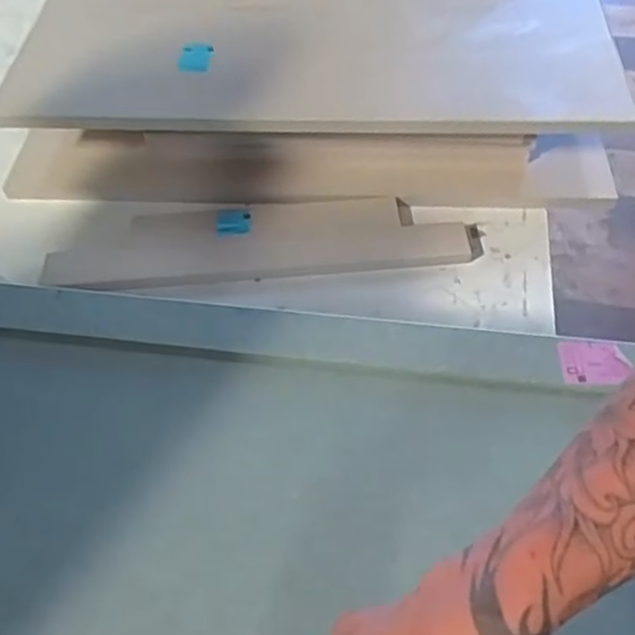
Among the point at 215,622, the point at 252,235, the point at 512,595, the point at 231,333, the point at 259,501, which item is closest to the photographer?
the point at 512,595

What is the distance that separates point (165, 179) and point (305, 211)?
0.18 m

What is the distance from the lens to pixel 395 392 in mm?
560

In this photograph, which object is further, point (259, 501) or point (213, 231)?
point (213, 231)

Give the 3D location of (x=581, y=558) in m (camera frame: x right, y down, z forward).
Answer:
(0.112, 0.102, 0.287)

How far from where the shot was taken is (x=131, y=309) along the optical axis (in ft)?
1.98

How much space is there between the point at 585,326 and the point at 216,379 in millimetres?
1332

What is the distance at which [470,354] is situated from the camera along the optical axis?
57.9 centimetres

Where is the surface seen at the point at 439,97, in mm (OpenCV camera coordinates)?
(154, -278, 856)

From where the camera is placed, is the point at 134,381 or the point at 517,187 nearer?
the point at 134,381

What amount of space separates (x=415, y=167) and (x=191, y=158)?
0.28m

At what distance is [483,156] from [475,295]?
0.662 feet

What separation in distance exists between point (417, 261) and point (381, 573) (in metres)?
0.38

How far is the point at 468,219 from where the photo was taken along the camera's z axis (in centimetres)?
82.4

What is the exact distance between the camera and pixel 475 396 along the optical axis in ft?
1.83

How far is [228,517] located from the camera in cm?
50.4

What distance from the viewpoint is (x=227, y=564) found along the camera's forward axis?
48.4 cm

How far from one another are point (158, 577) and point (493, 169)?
2.040ft

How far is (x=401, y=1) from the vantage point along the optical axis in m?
0.95

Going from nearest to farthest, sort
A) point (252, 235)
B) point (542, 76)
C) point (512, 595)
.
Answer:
point (512, 595) < point (252, 235) < point (542, 76)

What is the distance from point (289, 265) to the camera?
0.77 metres

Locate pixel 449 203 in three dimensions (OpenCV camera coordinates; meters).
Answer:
(0.163, -0.141, 0.838)

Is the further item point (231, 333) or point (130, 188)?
point (130, 188)
